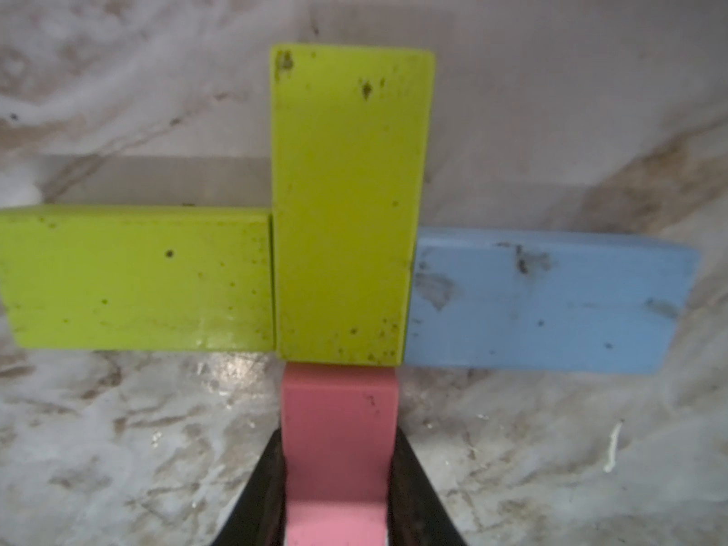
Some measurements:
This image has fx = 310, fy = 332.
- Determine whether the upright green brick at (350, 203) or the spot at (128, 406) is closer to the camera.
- the upright green brick at (350, 203)
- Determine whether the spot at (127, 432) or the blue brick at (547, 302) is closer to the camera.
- the blue brick at (547, 302)
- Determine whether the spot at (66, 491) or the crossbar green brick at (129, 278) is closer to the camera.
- the crossbar green brick at (129, 278)
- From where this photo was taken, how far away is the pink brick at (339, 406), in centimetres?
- 7.3 cm
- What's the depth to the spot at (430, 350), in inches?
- 2.8 in
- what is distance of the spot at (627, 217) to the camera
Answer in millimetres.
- 82 mm
